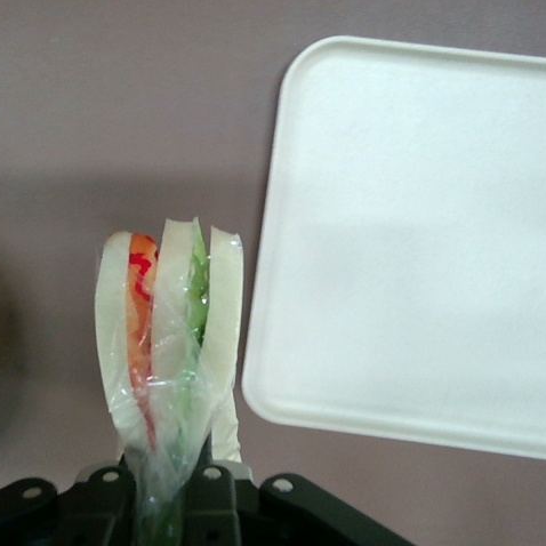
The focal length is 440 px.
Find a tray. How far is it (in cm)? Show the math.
Pixel: (433, 226)
Endpoints: (415, 440), (456, 50)
Span in pixels = √((456 − 415)² + (440 − 50)²) = 392 px
Actual span ≈ 27.4 cm
Distance from the camera = focal length × actual span / span in pixels = 440 × 27.4 / 392 = 30.8 cm
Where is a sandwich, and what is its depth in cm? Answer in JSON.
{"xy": [168, 337], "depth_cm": 13.5}
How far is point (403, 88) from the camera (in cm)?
27.1
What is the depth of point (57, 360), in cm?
34.9
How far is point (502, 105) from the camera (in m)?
0.270
